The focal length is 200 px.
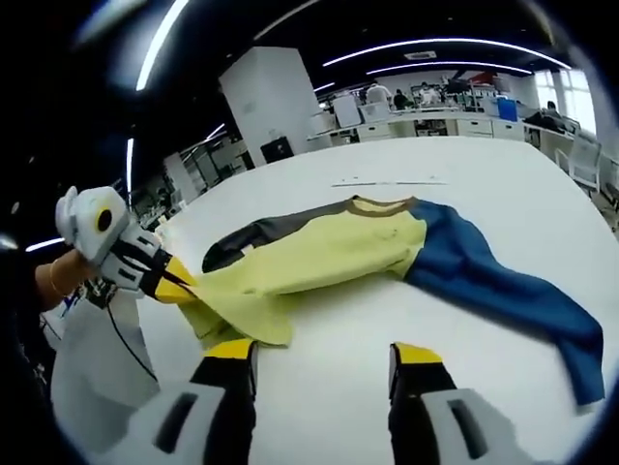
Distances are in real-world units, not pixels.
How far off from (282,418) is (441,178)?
50.4 cm

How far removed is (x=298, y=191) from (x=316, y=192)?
83 mm

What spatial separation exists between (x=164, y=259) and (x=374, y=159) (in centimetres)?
66.8

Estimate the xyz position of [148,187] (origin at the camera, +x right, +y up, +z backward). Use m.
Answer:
(-5.005, 1.793, -4.220)

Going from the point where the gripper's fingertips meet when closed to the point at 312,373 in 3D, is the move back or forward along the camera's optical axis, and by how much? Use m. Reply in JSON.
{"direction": "forward", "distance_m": 0.034}

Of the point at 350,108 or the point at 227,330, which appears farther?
the point at 350,108

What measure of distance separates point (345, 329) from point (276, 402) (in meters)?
0.099

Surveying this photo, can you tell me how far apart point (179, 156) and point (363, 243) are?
22.121 feet

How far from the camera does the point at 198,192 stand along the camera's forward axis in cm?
528.6

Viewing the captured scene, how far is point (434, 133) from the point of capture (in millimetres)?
3418

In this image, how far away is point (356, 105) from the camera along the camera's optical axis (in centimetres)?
190.0

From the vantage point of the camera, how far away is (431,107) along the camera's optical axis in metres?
3.681

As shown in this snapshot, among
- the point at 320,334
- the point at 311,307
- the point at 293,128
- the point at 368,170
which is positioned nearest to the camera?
the point at 320,334

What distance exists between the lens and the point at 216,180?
5.449m

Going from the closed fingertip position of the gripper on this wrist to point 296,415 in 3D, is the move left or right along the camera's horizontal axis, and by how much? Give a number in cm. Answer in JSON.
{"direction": "left", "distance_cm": 3.0}

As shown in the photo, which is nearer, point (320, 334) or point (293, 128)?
point (320, 334)

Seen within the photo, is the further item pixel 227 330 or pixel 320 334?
pixel 227 330

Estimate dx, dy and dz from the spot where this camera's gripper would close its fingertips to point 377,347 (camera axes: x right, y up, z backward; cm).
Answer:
(4.1, -3.4, -3.6)

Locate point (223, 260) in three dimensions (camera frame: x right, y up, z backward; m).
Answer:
(-0.195, -0.024, -0.386)

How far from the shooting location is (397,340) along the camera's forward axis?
16.2 centimetres

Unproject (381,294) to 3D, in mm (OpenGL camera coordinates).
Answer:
(67, -50, -210)

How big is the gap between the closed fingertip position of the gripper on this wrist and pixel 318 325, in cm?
8.1

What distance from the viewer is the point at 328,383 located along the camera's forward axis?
0.489 feet

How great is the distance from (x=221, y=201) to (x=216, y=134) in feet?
19.427

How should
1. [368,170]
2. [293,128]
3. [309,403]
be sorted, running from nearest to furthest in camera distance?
[309,403]
[368,170]
[293,128]

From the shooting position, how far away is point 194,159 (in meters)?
4.951

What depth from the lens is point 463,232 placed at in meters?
0.199
